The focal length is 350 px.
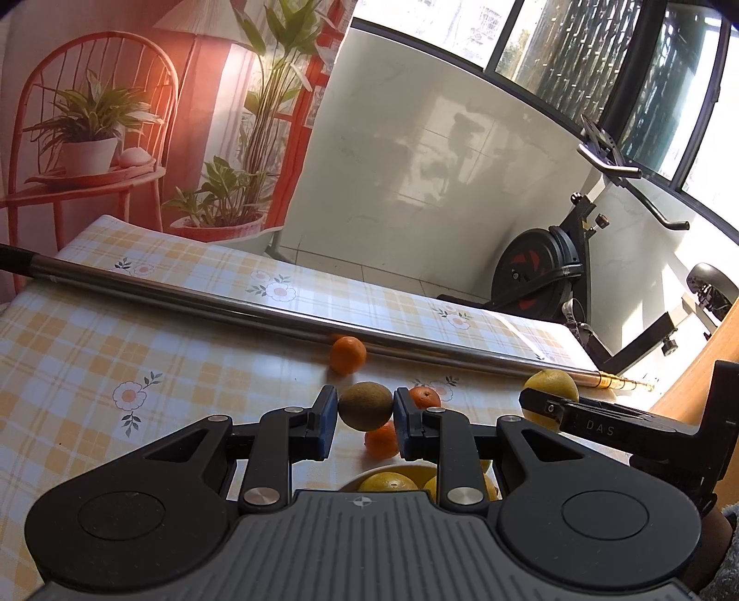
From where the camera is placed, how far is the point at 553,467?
64 mm

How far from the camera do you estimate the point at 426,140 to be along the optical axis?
1269 millimetres

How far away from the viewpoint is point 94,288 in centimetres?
29.6

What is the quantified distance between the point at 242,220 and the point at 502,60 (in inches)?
52.22

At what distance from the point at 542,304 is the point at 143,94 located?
1.425 metres

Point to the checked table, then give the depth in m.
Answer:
(83, 352), 0.247 m

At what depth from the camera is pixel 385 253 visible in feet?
5.155

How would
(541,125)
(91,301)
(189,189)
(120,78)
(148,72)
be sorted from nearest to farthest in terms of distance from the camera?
(91,301) < (120,78) < (148,72) < (189,189) < (541,125)

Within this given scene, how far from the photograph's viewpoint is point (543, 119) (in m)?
1.206

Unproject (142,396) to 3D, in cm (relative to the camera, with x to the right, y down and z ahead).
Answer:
(-18.9, 7.2, 24.6)

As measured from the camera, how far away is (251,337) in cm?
35.1

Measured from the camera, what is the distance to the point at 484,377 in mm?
428

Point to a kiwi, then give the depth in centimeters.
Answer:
(365,406), 13.4 centimeters

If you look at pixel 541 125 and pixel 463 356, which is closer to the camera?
pixel 463 356

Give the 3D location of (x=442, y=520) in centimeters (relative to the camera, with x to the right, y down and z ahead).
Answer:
(1.4, 3.8, 5.3)

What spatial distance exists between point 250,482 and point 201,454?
1.8 cm

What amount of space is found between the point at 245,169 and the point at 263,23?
448 millimetres

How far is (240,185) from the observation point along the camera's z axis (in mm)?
952

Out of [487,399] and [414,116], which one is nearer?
[487,399]
